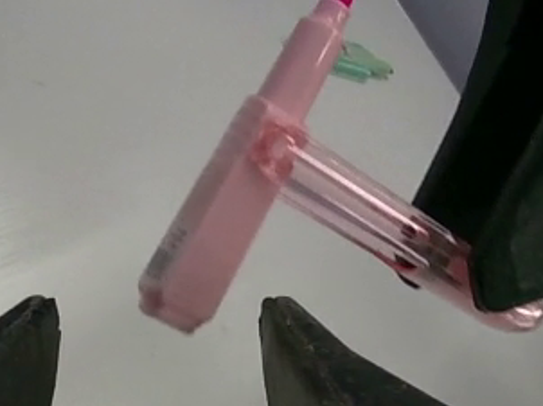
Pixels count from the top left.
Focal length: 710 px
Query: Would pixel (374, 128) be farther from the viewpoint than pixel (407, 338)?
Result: yes
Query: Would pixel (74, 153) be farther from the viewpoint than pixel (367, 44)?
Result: no
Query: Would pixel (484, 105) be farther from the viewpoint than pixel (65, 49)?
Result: no
